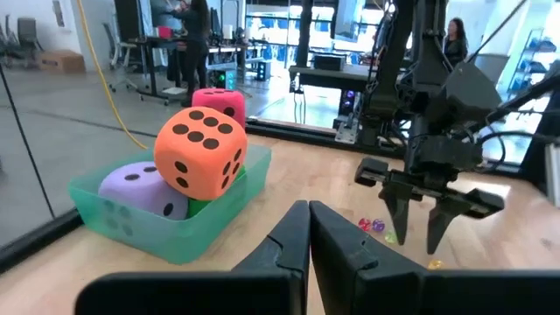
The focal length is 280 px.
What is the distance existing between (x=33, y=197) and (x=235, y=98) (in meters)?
2.039

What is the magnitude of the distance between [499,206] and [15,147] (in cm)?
330.4

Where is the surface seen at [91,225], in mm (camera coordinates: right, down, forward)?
(-248, 84, 365)

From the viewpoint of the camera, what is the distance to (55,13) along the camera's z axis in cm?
494.0

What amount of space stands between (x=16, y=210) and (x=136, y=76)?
11.968 ft

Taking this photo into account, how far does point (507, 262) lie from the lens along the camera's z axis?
383mm

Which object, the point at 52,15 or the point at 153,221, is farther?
the point at 52,15

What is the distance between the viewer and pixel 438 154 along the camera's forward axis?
335 millimetres

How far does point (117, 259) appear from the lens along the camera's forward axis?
33.0cm

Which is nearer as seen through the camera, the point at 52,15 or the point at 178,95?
the point at 178,95

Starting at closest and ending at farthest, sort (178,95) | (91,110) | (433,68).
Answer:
(433,68) → (91,110) → (178,95)

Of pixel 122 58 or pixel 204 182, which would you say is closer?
pixel 204 182

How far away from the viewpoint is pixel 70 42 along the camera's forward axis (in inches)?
202.65

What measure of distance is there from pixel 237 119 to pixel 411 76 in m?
0.296

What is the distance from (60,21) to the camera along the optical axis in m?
4.995

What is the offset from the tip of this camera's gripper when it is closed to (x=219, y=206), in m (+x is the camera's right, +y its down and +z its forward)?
(-0.089, 0.038, 0.245)

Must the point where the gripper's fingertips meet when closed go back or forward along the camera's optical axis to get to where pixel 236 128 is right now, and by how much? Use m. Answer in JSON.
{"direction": "forward", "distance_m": 0.209}

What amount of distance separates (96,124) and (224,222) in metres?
3.357

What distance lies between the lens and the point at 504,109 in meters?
0.611

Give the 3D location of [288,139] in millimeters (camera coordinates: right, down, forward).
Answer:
(17, -57, 773)

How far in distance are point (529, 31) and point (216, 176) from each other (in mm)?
4718

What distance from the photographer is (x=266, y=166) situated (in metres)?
0.487

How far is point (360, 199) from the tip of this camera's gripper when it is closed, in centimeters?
42.3

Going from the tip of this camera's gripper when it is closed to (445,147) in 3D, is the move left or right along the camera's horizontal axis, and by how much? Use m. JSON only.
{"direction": "right", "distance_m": 0.184}

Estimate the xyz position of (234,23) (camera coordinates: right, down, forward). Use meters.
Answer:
(-0.755, -2.196, 4.505)

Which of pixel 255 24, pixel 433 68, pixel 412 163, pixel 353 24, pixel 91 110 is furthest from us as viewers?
pixel 255 24

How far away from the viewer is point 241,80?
4.882m
